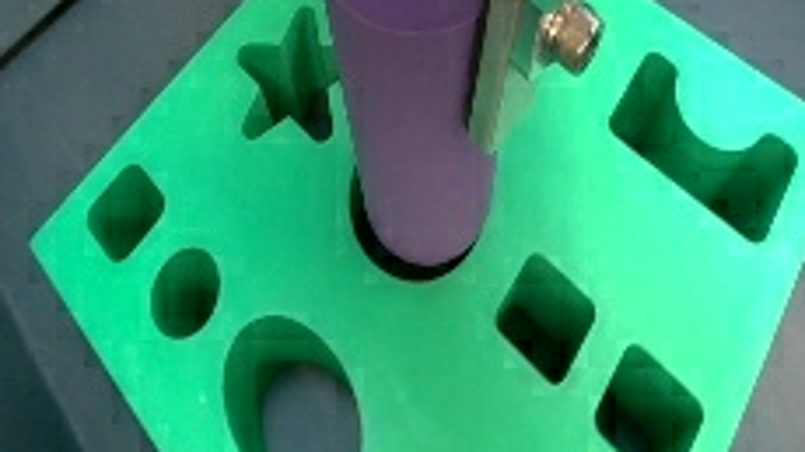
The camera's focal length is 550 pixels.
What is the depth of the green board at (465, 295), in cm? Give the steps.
Actual size ≈ 24.3 cm
Edges: (110, 153), (744, 407)
Size in pixels = √((744 - 110)² + (407 - 153)²) = 683 px
Distance from the camera = focal length · actual size / size in pixels = 550 · 24.3 / 683 = 19.6 cm
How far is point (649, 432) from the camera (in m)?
0.210
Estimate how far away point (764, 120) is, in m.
0.211
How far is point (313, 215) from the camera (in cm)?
21.1
